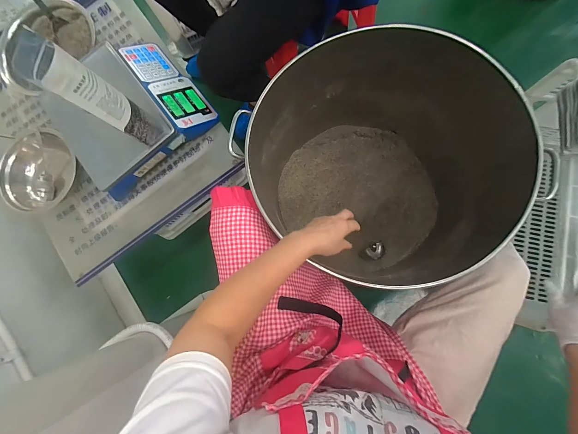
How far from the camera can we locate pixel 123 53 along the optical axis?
663 mm

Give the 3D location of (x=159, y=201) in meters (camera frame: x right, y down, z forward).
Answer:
(-0.346, -0.043, 0.709)

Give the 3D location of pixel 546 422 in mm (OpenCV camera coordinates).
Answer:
(608, 484, 626)

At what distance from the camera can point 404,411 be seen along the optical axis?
0.259 m

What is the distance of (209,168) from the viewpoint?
0.714 m

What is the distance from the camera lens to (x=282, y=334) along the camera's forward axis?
0.475 m

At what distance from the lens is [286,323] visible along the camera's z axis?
0.489 metres

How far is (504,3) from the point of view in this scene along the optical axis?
1.143 meters

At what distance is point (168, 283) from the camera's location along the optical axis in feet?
3.402

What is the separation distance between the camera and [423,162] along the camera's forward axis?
0.857 meters

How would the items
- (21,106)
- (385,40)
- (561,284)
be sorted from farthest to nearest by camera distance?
(21,106) > (385,40) > (561,284)

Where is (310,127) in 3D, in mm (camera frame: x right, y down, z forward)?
(70, -295, 871)

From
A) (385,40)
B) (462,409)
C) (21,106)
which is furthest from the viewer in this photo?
(21,106)

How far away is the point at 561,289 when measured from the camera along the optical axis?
496 mm

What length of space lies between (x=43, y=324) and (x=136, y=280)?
13.66 inches

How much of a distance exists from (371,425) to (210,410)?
0.148 meters

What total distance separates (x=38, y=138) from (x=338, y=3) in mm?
827

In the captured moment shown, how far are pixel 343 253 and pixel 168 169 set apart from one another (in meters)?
0.547

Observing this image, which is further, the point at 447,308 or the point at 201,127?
the point at 201,127

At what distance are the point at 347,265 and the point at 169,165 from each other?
1.899ft

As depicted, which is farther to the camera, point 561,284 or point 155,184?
point 155,184

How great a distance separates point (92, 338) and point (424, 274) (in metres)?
1.099

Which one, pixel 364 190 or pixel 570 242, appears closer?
pixel 570 242
